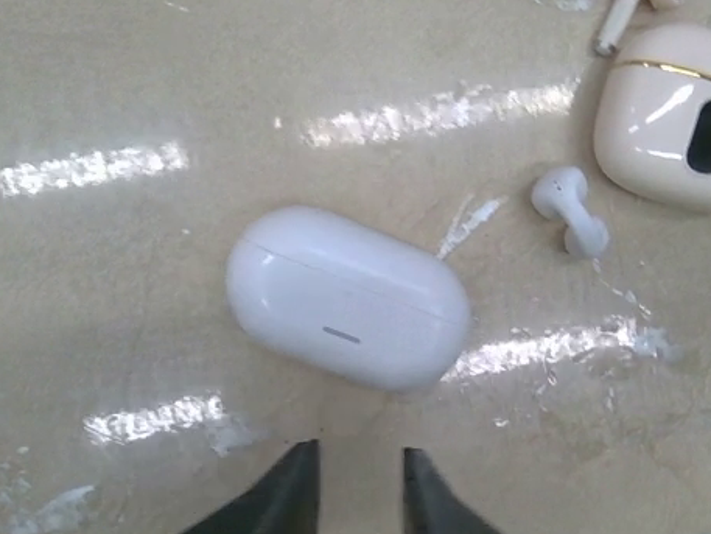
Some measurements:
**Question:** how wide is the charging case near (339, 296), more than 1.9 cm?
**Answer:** Yep

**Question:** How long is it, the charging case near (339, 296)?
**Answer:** Around 6.5 cm

